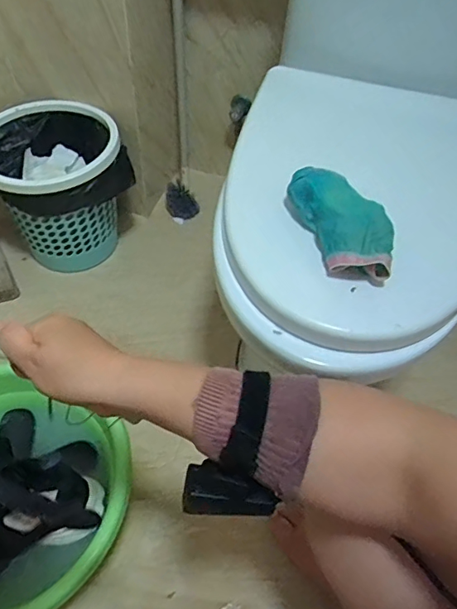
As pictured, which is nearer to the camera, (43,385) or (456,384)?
(43,385)

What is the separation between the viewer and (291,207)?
1.917 ft

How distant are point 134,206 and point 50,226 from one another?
226mm

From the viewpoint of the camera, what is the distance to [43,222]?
93.8 centimetres

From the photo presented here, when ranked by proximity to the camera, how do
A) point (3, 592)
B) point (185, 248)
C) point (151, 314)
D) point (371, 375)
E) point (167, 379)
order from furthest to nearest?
1. point (185, 248)
2. point (151, 314)
3. point (3, 592)
4. point (371, 375)
5. point (167, 379)

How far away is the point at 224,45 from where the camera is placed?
40.00 inches

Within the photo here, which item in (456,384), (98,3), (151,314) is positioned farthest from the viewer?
(151,314)

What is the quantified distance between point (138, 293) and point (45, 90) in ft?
1.47

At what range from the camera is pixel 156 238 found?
1148mm

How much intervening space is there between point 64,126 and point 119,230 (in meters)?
0.24

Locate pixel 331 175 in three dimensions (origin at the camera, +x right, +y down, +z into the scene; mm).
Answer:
(117, -147, 557)

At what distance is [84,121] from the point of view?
982mm

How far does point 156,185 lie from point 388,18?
57.6 cm

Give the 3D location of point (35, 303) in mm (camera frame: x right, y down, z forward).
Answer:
(-395, -3, 1011)

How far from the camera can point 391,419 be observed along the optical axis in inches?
13.22

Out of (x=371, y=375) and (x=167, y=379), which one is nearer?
(x=167, y=379)

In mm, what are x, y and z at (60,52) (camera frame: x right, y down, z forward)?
(-316, -473, 912)

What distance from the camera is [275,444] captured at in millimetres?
341

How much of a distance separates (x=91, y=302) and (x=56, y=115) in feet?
1.25

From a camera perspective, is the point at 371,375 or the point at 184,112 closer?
the point at 371,375

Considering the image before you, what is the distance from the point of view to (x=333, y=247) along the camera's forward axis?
20.99 inches

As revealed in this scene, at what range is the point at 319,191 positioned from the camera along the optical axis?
21.46 inches

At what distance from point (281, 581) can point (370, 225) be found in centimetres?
53.8
